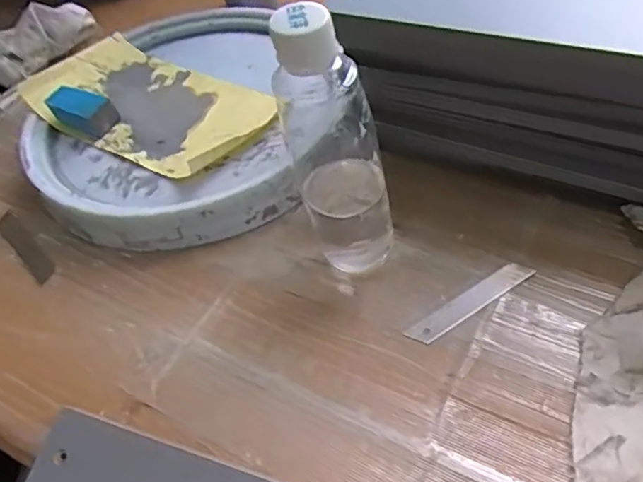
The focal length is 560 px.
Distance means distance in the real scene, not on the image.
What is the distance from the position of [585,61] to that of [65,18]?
533 millimetres

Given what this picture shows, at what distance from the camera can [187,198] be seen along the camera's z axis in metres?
0.469

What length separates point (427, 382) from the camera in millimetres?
352

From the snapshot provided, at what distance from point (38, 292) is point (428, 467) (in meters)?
0.329

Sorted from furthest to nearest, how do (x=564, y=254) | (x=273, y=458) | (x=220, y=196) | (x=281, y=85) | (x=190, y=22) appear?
(x=190, y=22)
(x=220, y=196)
(x=564, y=254)
(x=273, y=458)
(x=281, y=85)

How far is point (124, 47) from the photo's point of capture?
61.1 centimetres

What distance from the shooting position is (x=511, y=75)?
0.479 meters

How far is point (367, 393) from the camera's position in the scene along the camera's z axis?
0.358 metres

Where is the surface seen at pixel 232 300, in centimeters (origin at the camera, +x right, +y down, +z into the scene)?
(-6.4, 4.4, 42.6)

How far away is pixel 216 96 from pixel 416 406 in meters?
0.356

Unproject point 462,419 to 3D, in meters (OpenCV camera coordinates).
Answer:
(0.087, 0.110, 0.331)

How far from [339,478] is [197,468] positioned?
109 millimetres

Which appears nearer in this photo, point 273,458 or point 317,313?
point 273,458

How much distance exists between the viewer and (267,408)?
0.363 m

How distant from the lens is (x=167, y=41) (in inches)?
24.33

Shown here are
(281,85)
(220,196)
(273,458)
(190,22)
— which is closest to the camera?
(281,85)

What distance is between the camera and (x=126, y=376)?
40.6 cm

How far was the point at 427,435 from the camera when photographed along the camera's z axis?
33.2 cm

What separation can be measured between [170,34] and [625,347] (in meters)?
0.528

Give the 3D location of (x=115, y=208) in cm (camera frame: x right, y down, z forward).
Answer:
(-15.6, -2.4, 46.7)

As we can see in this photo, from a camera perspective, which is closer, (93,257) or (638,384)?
(638,384)

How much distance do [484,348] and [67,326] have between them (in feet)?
1.013

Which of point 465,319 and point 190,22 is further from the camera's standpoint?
point 190,22
